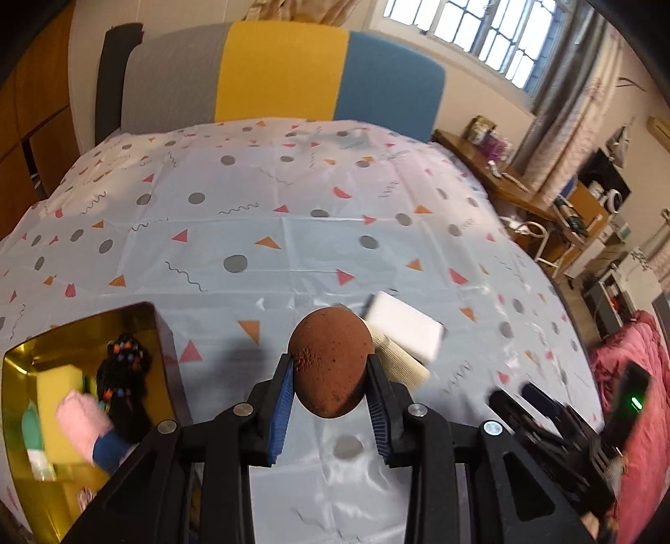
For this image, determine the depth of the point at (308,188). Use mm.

I'd estimate 447 millimeters.

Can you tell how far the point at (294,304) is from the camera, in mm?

298 millimeters, roughly.

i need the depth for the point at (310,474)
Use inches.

Maybe 7.7 inches.

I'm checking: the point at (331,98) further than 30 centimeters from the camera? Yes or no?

Yes.

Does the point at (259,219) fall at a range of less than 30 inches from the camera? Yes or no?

Yes.

